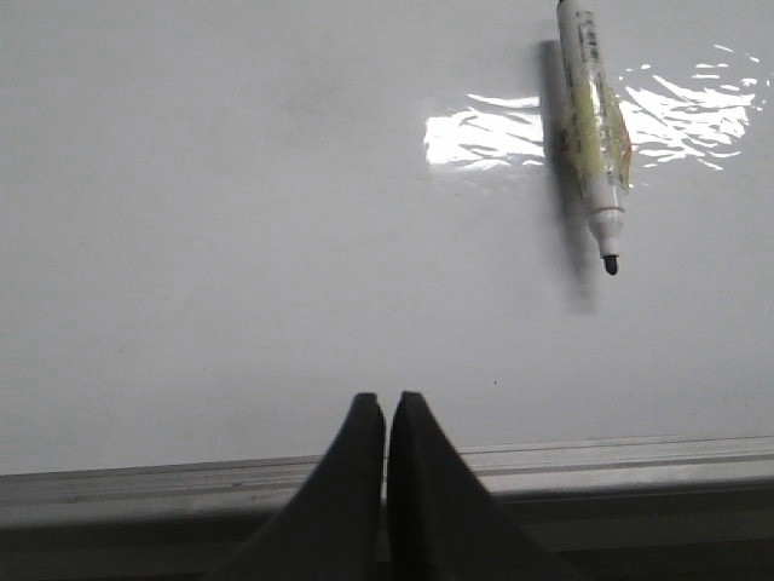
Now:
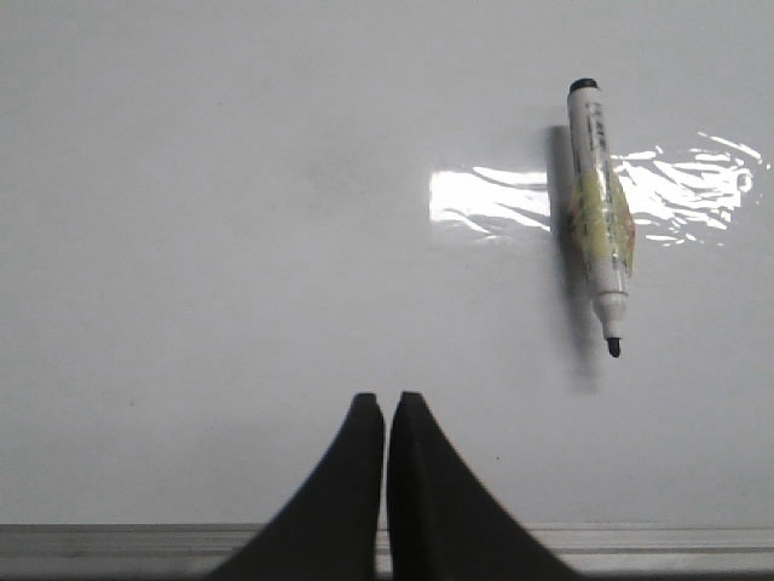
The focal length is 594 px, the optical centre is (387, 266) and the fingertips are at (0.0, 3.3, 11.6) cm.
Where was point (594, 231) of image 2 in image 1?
[588, 147]
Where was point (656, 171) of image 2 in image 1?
[654, 85]
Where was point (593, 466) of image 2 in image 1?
[592, 385]
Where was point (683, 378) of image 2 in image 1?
[683, 292]
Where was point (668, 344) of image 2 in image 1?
[667, 259]
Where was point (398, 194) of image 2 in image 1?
[384, 123]
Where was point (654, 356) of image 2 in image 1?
[653, 272]
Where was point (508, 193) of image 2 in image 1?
[499, 115]
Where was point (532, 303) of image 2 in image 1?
[526, 226]
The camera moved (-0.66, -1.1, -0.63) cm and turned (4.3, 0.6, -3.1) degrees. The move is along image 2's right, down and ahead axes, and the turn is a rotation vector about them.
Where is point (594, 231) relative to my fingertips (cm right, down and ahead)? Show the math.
In image 1: (588, 147)
Lens distortion: small
Corrected for the turn = (588, 147) rotated by (-4.3, -0.6, 3.1) degrees = (584, 204)
Parallax in y = 204 - 231 = -27 px
Pixels from centre = 204 - 266 = -62 px
Depth = (focal length × move down - pixels from centre × move ahead) / parallax = (594 × (-1.1) - (-62) × (-0.63)) / (-27) = (-653.4 - 39.06) / (-27) = -692.46 / (-27) = 25.6 cm
Right of the camera = (x - centre x) × depth / focal length = (594 - 387) × 25.6 / 594 = 8.9 cm
Down from the camera = (y - centre y) × depth / focal length = (231 - 266) × 25.6 / 594 = -1.5 cm
Offset = (right, down, depth) - fingertips = (8.9, -1.5, 25.6) - (0.0, 3.3, 11.6) = (8.9, -4.8, 14.0) cm
If I closed now, would that point be between the fingertips? no
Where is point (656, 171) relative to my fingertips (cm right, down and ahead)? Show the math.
In image 1: (654, 85)
Lens distortion: small
Corrected for the turn = (654, 85) rotated by (-4.3, -0.6, 3.1) degrees = (650, 147)
Parallax in y = 147 - 171 = -24 px
Pixels from centre = 147 - 266 = -119 px
Depth = (focal length × move down - pixels from centre × move ahead) / parallax = (594 × (-1.1) - (-119) × (-0.63)) / (-24) = (-653.4 - 74.97) / (-24) = -728.37 / (-24) = 30.3 cm
Right of the camera ≈ 13.5 cm
Down from the camera ≈ -4.8 cm
Offset = (right, down, depth) - fingertips = (13.5, -4.8, 30.3) - (0.0, 3.3, 11.6) = (13.5, -8.1, 18.7) cm
If I closed now, would that point be between the fingertips? no
